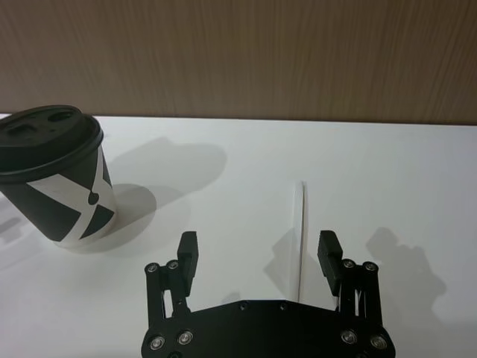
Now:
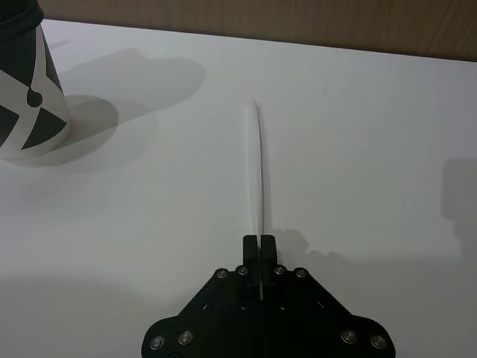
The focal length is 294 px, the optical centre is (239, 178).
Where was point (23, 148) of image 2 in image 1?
[81, 237]
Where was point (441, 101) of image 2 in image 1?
[443, 164]
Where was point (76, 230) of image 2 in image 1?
[128, 311]
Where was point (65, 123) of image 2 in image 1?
[113, 213]
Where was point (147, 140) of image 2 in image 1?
[182, 222]
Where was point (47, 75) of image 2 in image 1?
[103, 178]
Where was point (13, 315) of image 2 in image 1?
out of view
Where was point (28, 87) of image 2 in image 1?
[90, 190]
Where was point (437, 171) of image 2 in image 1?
[448, 233]
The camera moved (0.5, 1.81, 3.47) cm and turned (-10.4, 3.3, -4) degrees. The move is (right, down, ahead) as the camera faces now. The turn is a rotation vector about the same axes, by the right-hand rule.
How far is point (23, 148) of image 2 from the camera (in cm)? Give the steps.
Same point in image 1: (81, 237)
Lens distortion: small
With the camera's turn undone = (81, 237) rotated by (10.4, -3.3, 4) degrees = (59, 172)
Parallax in x = 59 − 23 = 36 px
Pixels from centre = 59 − 239 = -180 px
Depth = (focal length × move right − pixels from centre × move ahead) / parallax = (294 × 0.5 − (-180) × 3.47) / 36 = (147 − (-624.6)) / 36 = 771.6 / 36 = 21.4 cm
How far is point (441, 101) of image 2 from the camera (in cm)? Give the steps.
Same point in image 1: (443, 164)
Lens distortion: small
With the camera's turn undone = (443, 164) rotated by (10.4, -3.3, 4) degrees = (425, 125)
Parallax in y = 125 − 101 = 24 px
Pixels from centre = 125 − 178 = -53 px
Depth = (focal length × move down − pixels from centre × move ahead) / parallax = (294 × 1.81 − (-53) × 3.47) / 24 = (532.14 − (-183.91)) / 24 = 716.05 / 24 = 29.8 cm
